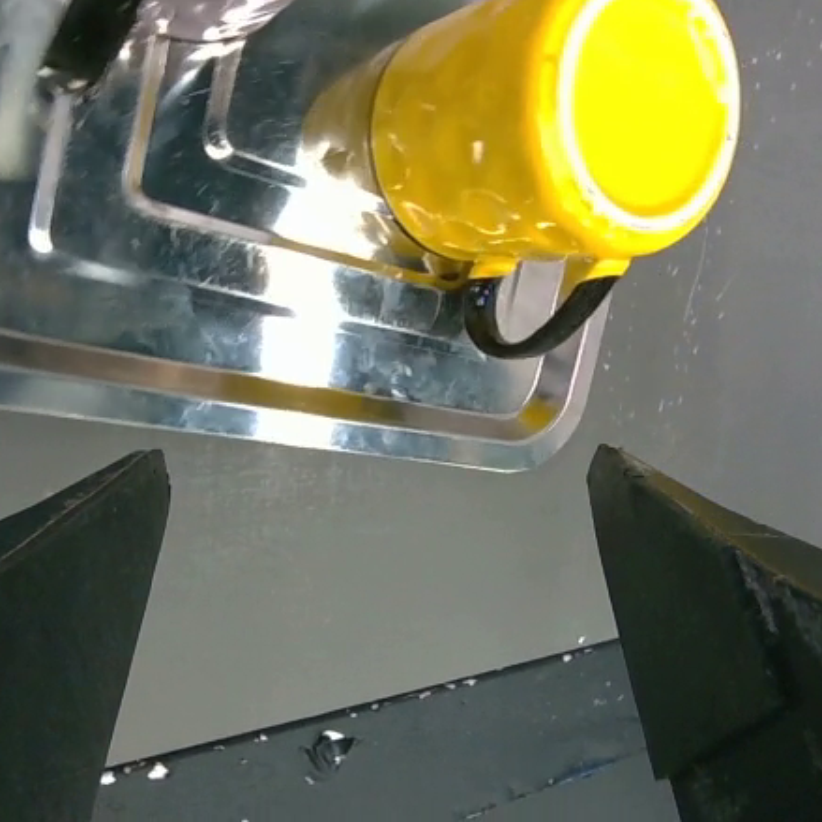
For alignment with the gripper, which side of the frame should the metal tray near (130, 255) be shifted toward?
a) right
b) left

a

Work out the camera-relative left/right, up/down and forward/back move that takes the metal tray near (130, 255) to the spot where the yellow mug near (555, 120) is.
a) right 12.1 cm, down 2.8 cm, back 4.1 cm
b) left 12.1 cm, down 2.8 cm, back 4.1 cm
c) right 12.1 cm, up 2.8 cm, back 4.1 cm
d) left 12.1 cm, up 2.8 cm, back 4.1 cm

c

